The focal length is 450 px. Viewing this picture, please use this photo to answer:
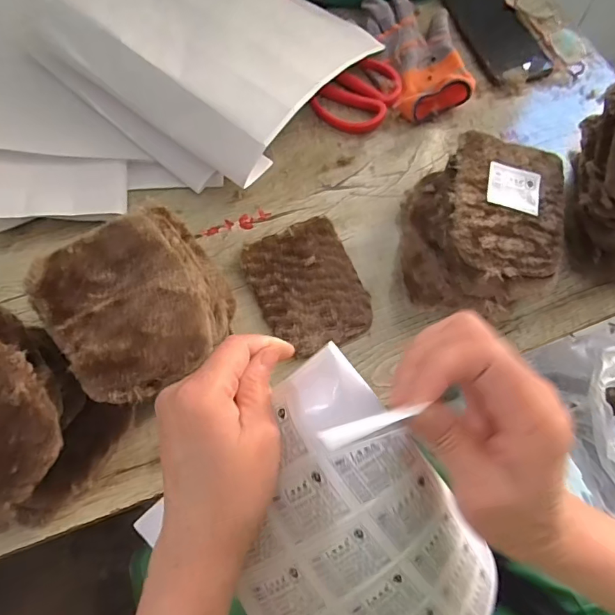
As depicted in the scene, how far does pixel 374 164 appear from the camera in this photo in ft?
1.584

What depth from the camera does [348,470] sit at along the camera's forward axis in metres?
0.236

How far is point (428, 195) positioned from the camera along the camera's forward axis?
15.55 inches

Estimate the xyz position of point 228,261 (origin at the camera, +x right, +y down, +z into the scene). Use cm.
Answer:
(-7.4, -4.3, 43.4)

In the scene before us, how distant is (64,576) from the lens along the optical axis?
2.166 ft

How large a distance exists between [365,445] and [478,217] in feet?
0.721

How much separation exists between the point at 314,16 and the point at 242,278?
0.311 meters

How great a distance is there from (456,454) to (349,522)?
0.264ft

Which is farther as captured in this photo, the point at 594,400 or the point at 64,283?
the point at 594,400

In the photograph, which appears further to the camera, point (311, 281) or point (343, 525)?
point (311, 281)

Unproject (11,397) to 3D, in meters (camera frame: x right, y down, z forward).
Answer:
(-0.186, 0.057, 0.292)

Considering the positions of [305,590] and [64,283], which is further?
[64,283]

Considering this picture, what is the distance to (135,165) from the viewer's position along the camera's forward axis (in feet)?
1.554

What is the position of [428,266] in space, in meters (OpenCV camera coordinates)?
(0.103, -0.034, 0.377)

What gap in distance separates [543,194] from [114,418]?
0.389m

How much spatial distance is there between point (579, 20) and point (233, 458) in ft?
4.137

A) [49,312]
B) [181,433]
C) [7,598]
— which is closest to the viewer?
[181,433]

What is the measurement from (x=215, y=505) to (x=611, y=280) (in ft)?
1.312

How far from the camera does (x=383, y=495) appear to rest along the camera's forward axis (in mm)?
237

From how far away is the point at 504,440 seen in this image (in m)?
0.188

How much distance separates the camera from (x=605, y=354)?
537 mm

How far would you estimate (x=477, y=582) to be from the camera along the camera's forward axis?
294 millimetres

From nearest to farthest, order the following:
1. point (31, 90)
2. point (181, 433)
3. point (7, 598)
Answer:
point (181, 433) → point (31, 90) → point (7, 598)
